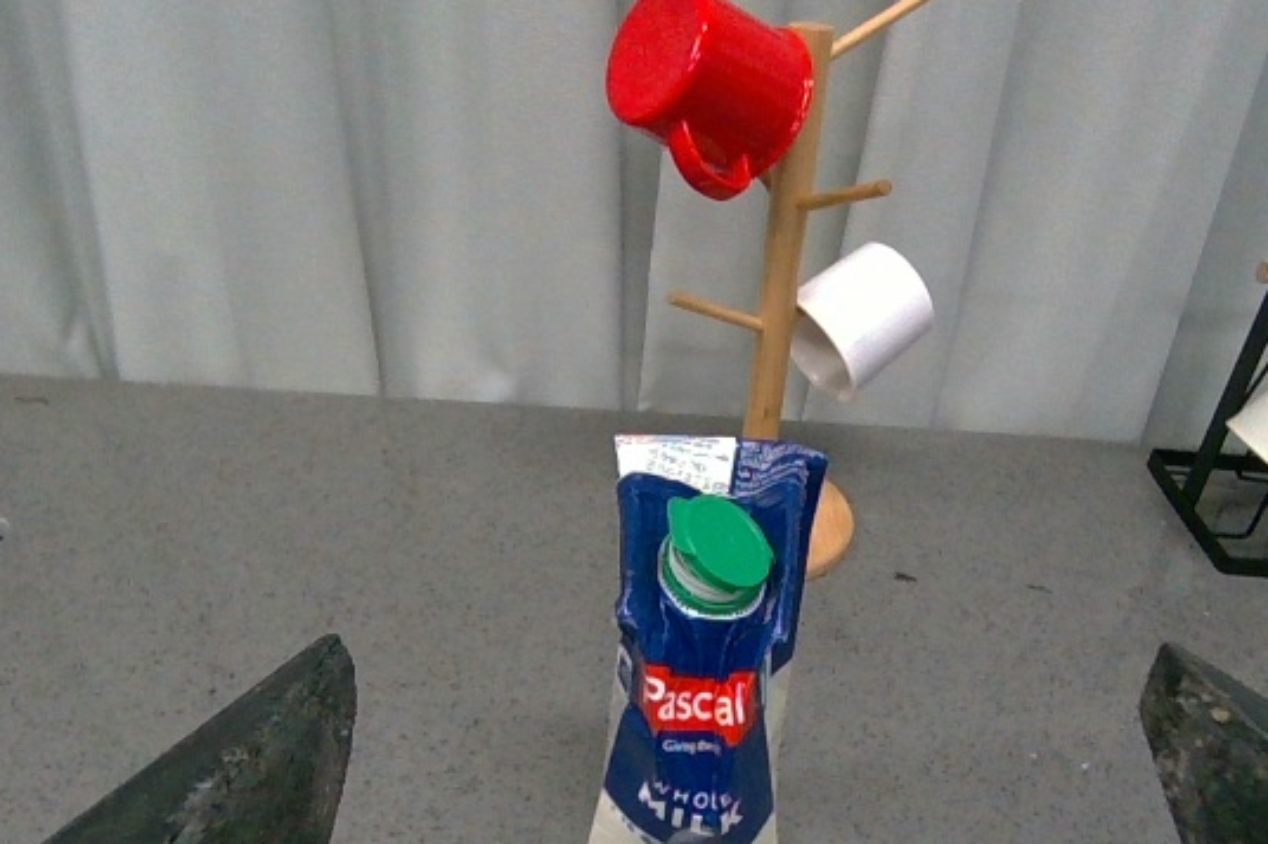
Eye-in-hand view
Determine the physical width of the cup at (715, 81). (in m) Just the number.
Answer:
0.093
